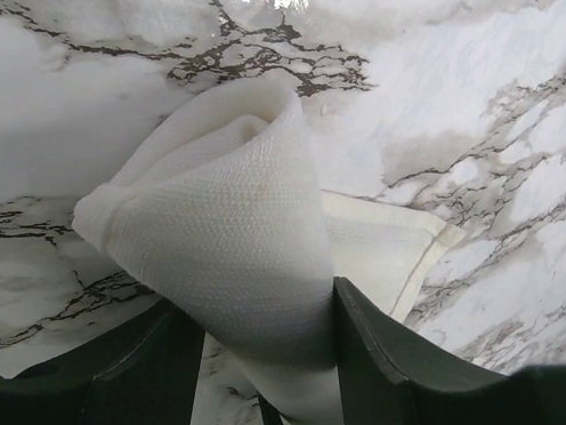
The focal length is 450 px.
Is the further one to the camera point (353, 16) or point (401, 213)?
point (401, 213)

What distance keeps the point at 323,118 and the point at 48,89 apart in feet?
0.27

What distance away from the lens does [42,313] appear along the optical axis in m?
0.12

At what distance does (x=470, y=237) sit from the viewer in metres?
0.24

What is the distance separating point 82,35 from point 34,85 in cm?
1.5

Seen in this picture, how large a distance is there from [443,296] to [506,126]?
0.336 feet

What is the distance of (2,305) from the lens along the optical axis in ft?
0.38

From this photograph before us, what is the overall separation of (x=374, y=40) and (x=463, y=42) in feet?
0.15

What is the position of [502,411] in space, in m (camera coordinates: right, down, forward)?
(0.019, 0.017, 0.038)

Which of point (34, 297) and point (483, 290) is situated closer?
point (34, 297)

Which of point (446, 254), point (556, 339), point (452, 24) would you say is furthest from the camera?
point (556, 339)

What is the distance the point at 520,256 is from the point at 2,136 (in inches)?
11.77

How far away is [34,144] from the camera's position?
0.10 m

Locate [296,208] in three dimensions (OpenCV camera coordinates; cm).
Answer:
(0.3, -0.1, 11.6)

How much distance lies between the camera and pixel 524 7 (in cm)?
17.7

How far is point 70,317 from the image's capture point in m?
0.13

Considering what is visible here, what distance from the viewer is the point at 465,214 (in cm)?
22.7

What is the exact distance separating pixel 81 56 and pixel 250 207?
0.166ft

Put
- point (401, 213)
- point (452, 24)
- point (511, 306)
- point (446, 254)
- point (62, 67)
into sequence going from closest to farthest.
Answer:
point (62, 67) < point (452, 24) < point (401, 213) < point (446, 254) < point (511, 306)

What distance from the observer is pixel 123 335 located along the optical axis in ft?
0.30

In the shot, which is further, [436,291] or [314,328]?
[436,291]

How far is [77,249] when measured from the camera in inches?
4.78

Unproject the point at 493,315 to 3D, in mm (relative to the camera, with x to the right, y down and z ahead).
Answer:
(153, 75, 319)
